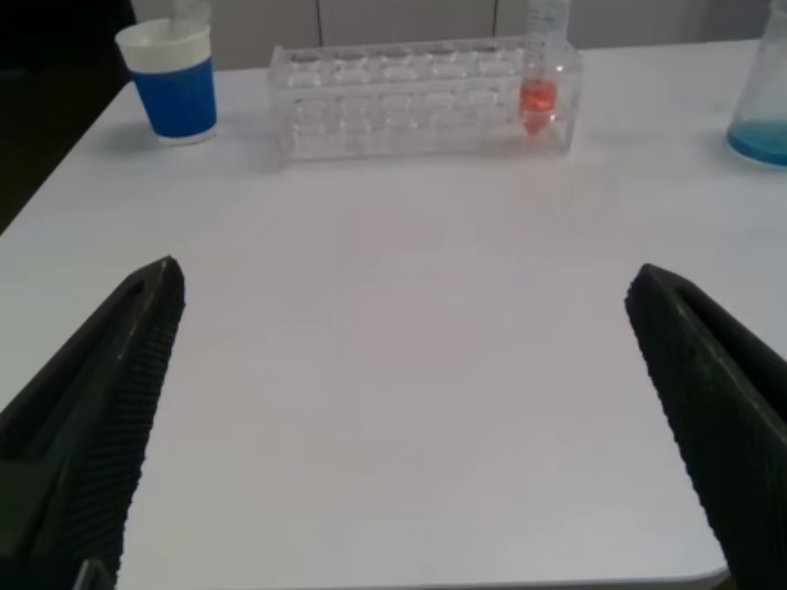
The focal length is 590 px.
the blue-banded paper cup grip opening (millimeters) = 62
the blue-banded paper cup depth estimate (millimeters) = 464
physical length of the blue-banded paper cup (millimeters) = 106
